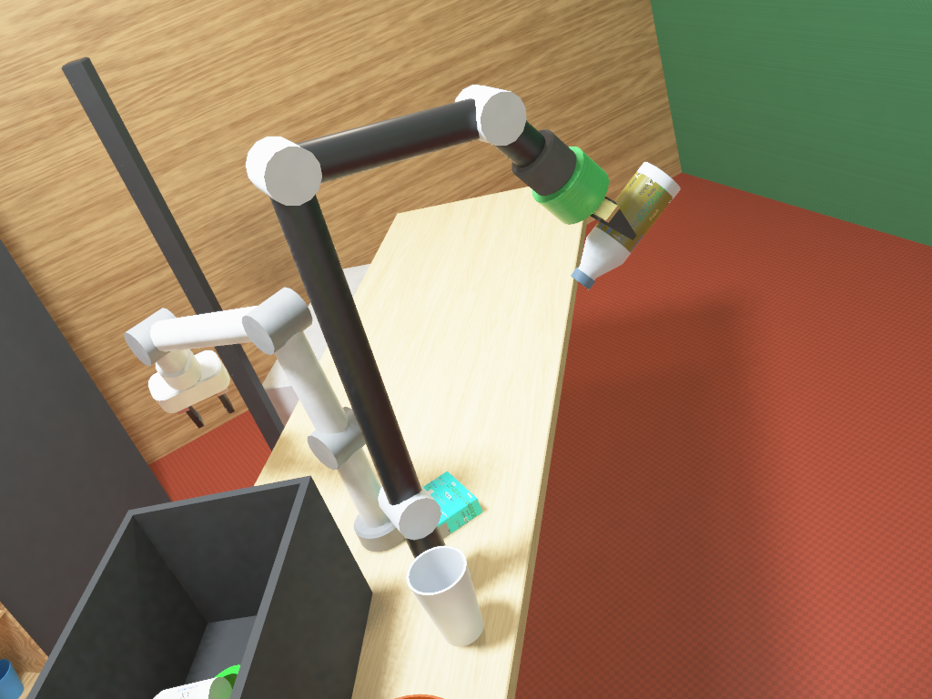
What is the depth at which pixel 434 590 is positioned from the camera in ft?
3.618

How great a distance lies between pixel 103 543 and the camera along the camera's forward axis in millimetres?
2753

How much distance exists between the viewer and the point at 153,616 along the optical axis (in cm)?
113.9

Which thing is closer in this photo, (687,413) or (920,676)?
(920,676)

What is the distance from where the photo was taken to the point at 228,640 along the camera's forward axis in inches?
47.79

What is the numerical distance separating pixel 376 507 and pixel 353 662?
0.221 m

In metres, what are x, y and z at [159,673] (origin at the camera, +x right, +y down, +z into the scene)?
(-0.390, 0.412, 1.127)

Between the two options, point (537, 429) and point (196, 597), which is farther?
point (537, 429)

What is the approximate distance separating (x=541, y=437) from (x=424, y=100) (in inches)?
89.90

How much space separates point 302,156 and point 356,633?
61.4cm

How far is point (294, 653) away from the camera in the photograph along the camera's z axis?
0.960m

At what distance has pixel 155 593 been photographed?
115.2 cm

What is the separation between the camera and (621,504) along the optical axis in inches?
96.99

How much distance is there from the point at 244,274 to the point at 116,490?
0.906 m

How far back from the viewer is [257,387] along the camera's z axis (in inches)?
93.25

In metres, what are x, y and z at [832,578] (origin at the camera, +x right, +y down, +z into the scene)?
(0.855, 0.534, 2.066)

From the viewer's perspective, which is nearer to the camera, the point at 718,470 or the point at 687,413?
the point at 718,470
